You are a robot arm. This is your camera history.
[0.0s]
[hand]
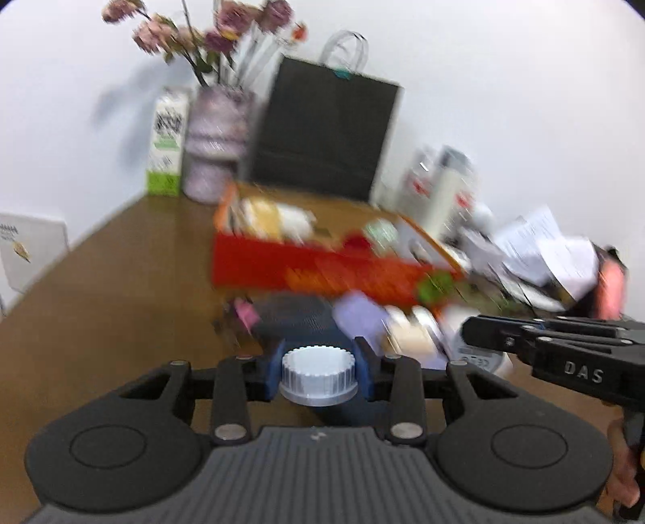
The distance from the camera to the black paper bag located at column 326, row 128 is 0.546 m.
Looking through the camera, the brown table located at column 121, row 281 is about 0.298 m away.
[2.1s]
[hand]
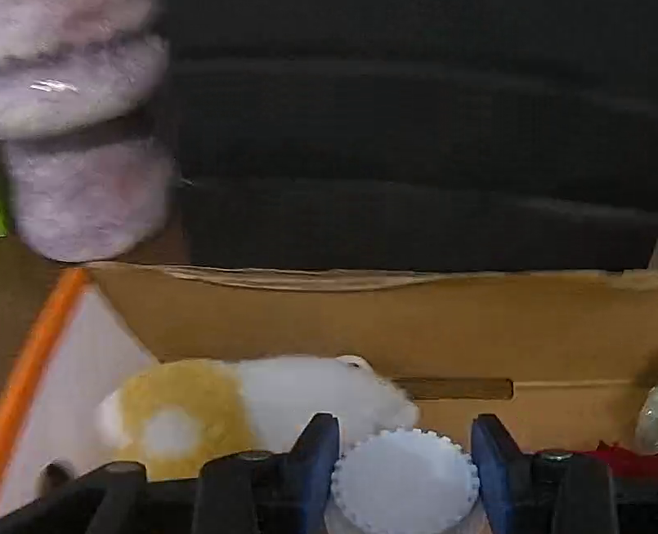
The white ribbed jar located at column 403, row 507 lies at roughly 0.116 m from the camera.
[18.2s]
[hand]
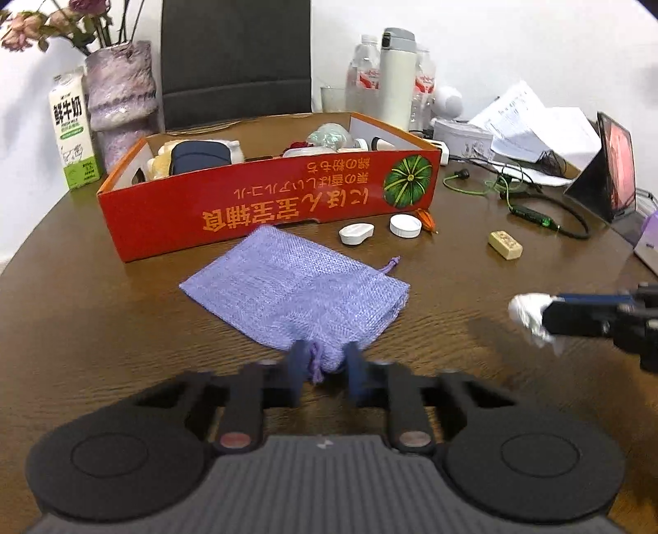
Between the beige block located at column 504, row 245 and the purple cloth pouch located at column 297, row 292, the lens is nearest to the purple cloth pouch.
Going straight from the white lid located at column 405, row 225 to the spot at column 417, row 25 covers 0.572 m.
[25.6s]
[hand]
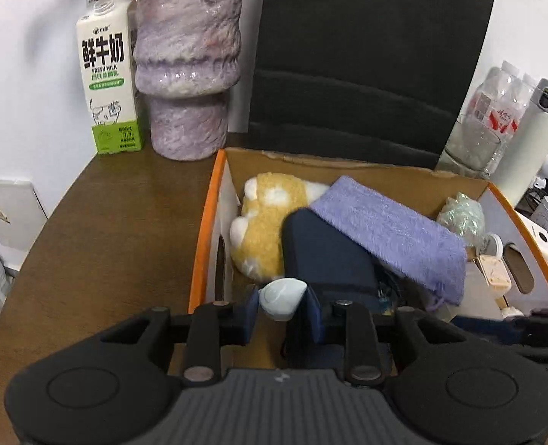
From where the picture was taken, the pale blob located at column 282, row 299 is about 0.150 m away.
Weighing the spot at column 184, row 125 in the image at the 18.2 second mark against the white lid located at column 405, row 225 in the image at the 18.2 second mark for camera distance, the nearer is the white lid located at column 405, row 225 in the image at the 18.2 second mark.
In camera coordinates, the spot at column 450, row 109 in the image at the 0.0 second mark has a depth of 0.632 m.
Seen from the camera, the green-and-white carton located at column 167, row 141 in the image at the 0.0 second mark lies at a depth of 0.519 m.
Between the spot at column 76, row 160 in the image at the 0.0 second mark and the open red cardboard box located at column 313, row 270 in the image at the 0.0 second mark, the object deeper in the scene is the spot at column 76, row 160 in the image at the 0.0 second mark.
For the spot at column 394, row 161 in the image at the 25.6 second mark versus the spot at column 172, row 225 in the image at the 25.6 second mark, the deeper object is the spot at column 394, row 161 in the image at the 25.6 second mark.
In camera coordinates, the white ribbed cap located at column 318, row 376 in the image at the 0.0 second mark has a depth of 0.117 m.
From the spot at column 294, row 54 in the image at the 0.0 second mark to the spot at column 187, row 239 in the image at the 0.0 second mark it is 0.474 m.
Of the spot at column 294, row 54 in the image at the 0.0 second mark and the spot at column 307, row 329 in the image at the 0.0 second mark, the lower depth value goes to the spot at column 307, row 329 in the image at the 0.0 second mark.
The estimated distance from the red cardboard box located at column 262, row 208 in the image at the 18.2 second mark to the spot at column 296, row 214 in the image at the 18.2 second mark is 0.032 m.
